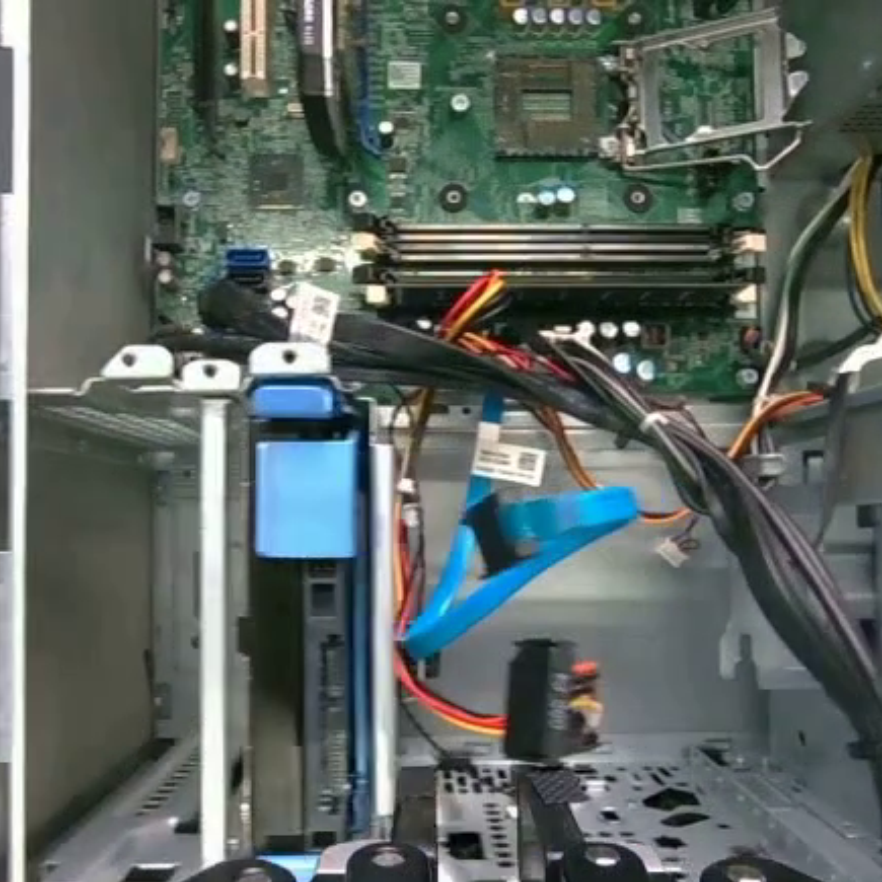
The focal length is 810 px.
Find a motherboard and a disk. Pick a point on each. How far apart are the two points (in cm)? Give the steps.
Motherboard: at (497, 120), depth ≈ 32.3 cm
Disk: at (309, 609), depth ≈ 18.4 cm
Gap across the image ≈ 18.5 cm
Depth gap = 32.3 − 18.4 = 13.9 cm
Total distance = √(gap across the image² + depth gap²) = √(18.5² + 13.9²) = 23.1 cm
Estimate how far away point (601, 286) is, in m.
0.294
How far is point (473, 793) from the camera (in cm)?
28.5
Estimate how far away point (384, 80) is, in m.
0.325
